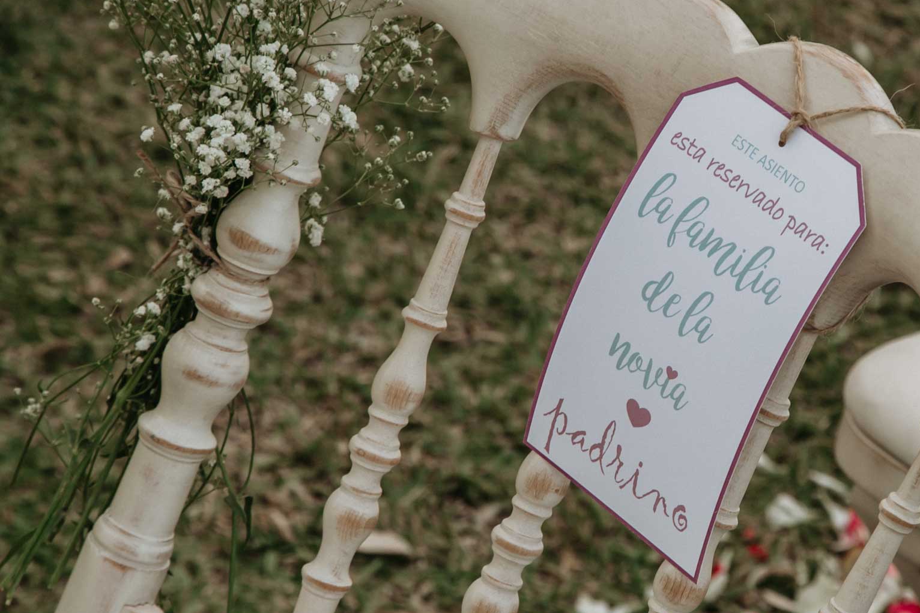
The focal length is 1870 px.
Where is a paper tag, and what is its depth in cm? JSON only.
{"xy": [692, 310], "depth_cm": 73.5}
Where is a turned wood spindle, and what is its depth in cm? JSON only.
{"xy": [182, 416], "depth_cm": 84.0}
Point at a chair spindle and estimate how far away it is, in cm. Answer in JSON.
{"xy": [379, 441], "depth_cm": 81.3}
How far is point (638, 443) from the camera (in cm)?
75.3
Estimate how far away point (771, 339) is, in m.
0.717
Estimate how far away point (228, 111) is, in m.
0.789
